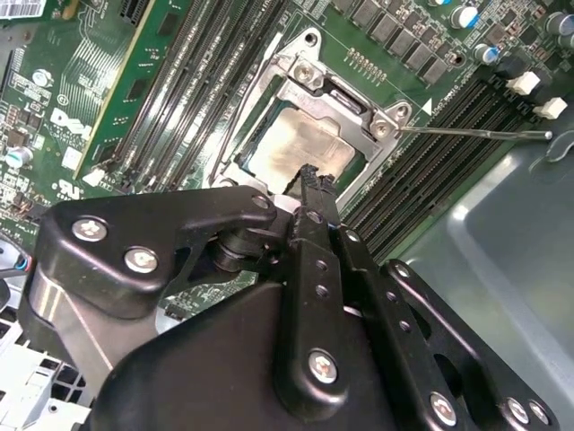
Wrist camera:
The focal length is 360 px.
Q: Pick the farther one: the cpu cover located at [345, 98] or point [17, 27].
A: cpu cover located at [345, 98]
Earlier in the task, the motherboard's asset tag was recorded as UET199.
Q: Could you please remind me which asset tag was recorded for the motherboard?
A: The recorded asset tag was UET199.
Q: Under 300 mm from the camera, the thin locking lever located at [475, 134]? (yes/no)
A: Yes
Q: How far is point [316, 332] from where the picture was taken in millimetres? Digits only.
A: 69
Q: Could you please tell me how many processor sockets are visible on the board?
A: There is one processor socket visible.
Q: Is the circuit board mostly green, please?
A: Yes, it is.
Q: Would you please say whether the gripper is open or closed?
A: It is closed.
